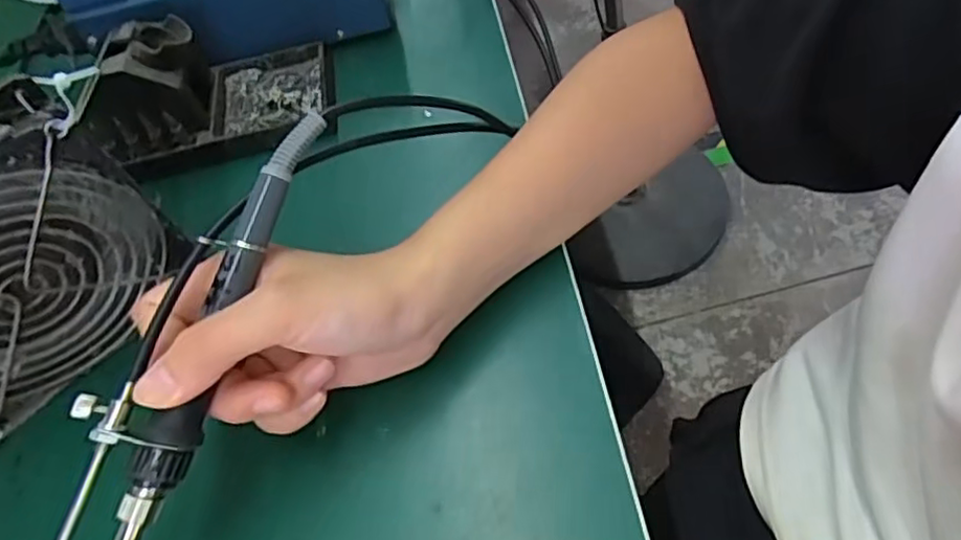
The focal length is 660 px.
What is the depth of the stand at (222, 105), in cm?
39.5
